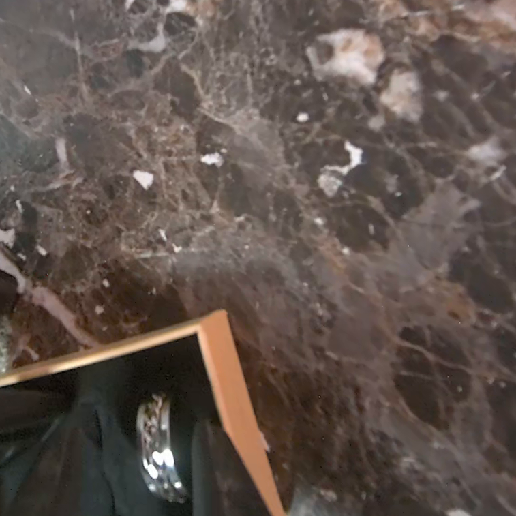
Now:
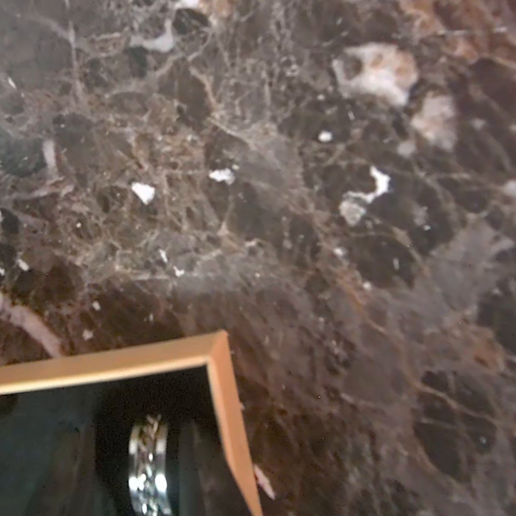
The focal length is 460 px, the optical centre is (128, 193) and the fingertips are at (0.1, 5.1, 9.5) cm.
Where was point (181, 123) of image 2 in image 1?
[174, 115]
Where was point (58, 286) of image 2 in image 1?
[72, 268]
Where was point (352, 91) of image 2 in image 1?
[325, 74]
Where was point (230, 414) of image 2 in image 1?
[225, 380]
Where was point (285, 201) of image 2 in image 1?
[269, 178]
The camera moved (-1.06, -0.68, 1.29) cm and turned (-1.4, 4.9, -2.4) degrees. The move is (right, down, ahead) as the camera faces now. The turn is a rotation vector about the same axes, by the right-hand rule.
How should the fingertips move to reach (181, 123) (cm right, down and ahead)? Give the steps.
Same point in image 1: (174, 115)
Lens distortion: small
Corrected for the turn = (174, 115) rotated by (1.4, -4.9, 2.4) degrees = (138, 105)
Shift in x = 138 - 181 = -43 px
Pixels from centre = 138 - 128 = 10 px
Depth = (focal length · move right - pixels from centre · move ahead) / shift = (460 · (-1.06) - 10 · 1.29) / (-43) = (-487.6 - 12.9) / (-43) = -500.5 / (-43) = 11.6 cm
Right of the camera = (x - centre x) · depth / focal length = (181 - 128) · 11.6 / 460 = 1.3 cm
Down from the camera = (y - centre y) · depth / focal length = (123 - 193) · 11.6 / 460 = -1.8 cm
From the fingertips = (right, down, depth) - fingertips = (1.3, -1.8, 11.6) - (0.1, 5.1, 9.5) = (1.2, -6.9, 2.1) cm
Between the fingers? no
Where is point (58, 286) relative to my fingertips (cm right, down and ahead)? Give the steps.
Same point in image 1: (72, 268)
Lens distortion: small
Corrected for the turn = (72, 268) rotated by (1.4, -4.9, 2.4) degrees = (29, 254)
Shift in y = 254 - 286 = -32 px
Pixels from centre = 254 - 193 = 61 px
Depth = (focal length · move down - pixels from centre · move ahead) / shift = (460 · (-0.68) - 61 · 1.29) / (-32) = (-312.8 - 78.69) / (-32) = -391.49 / (-32) = 12.2 cm
Right of the camera ≈ -1.8 cm
Down from the camera ≈ 2.3 cm
From the fingertips = (right, down, depth) - fingertips = (-1.8, 2.3, 12.2) - (0.1, 5.1, 9.5) = (-1.9, -2.8, 2.7) cm
Between the fingers? no
